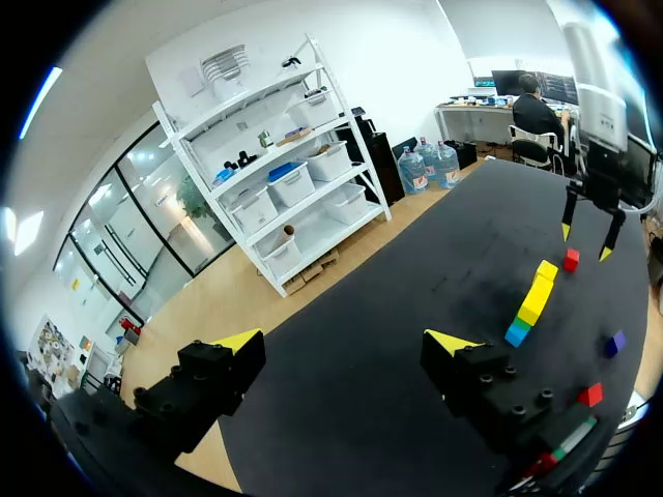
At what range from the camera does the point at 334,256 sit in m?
1.724

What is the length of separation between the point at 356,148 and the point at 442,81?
1.906 meters

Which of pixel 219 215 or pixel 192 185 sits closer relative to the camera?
pixel 219 215

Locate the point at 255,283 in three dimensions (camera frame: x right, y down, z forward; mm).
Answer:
(-831, 289, 1971)

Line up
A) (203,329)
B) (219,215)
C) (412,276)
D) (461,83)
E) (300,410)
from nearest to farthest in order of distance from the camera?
1. (300,410)
2. (412,276)
3. (219,215)
4. (203,329)
5. (461,83)

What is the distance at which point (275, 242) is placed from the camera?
1557 millimetres

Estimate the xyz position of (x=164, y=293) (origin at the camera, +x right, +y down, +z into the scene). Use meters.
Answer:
(-2.739, 0.624, 2.497)

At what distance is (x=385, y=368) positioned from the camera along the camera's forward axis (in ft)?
1.001

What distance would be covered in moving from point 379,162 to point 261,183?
1.013 m

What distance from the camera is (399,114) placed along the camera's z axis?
2.027 meters

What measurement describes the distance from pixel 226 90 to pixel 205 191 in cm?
68.2

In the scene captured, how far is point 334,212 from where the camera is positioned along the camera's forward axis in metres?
1.803

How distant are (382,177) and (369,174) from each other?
25.6cm

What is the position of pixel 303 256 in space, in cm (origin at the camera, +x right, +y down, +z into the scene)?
(-29.8, 2.4, 165.8)

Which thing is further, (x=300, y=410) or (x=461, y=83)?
(x=461, y=83)

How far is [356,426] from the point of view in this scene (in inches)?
9.63

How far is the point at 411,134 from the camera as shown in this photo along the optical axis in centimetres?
219.8

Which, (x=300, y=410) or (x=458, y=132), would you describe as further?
(x=458, y=132)

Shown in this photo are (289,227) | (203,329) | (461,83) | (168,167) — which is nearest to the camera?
(289,227)

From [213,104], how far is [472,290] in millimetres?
1833

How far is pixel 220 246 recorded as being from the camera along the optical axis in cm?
277.6

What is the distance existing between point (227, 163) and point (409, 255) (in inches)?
58.79

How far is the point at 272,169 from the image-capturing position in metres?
1.641
